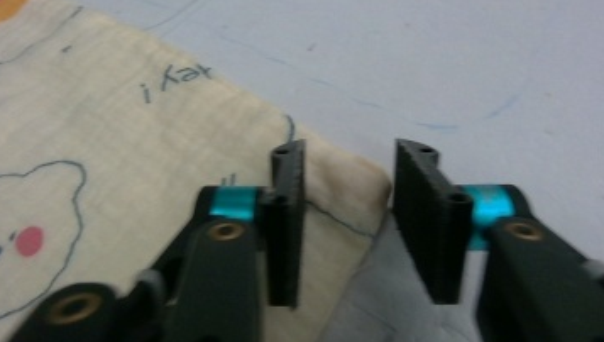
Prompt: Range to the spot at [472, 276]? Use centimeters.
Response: 8.5cm

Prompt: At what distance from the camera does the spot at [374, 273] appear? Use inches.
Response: 4.0in

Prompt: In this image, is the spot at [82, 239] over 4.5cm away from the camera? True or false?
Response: True

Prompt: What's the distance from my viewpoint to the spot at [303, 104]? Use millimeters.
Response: 129mm

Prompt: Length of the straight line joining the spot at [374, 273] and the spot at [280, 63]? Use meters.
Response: 0.083m

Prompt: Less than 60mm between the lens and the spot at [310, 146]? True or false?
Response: False

